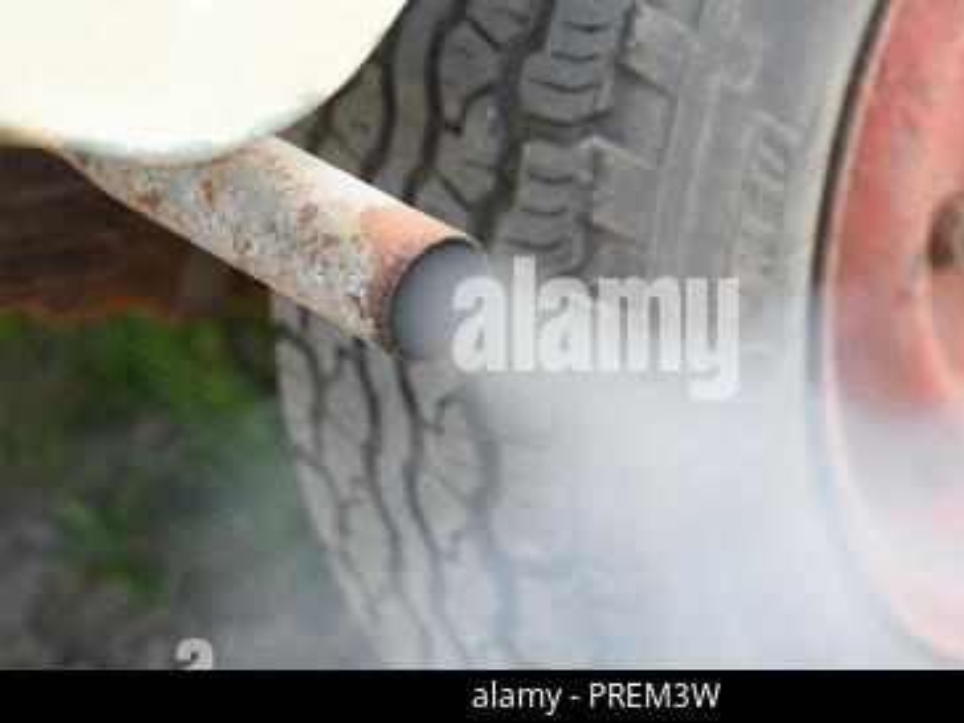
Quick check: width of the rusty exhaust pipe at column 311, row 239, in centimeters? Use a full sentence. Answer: From the image, the width of the rusty exhaust pipe at column 311, row 239 is estimated at 5.0 centimeters.
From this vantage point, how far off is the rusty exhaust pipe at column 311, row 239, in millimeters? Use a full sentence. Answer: The rusty exhaust pipe at column 311, row 239 is at a depth of 871 millimeters.
